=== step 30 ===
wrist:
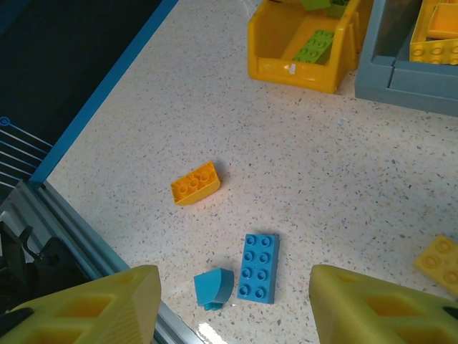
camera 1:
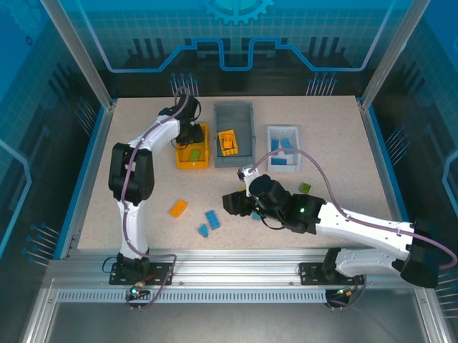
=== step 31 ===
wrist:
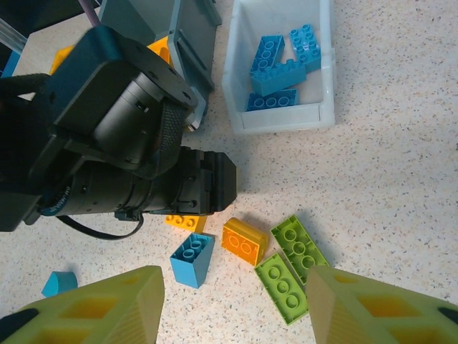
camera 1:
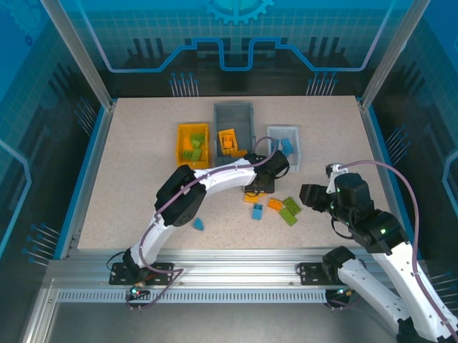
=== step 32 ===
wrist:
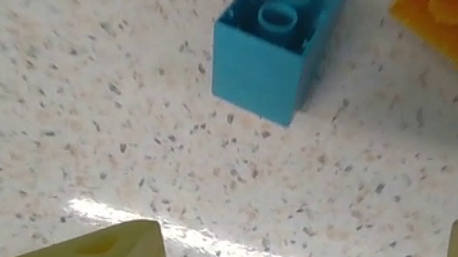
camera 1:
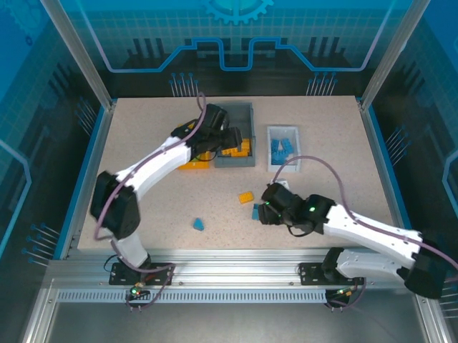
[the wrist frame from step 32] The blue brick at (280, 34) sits 9 cm from the gripper's fingertips.
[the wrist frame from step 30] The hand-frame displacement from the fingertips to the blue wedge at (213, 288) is 2 cm left, 15 cm down and 13 cm forward.
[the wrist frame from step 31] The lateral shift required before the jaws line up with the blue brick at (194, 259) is 4 cm left.
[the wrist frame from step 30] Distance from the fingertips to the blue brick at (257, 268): 19 cm.
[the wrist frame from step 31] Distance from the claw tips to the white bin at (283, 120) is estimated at 26 cm.
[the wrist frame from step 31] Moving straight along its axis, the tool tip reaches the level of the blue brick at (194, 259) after 18 cm.
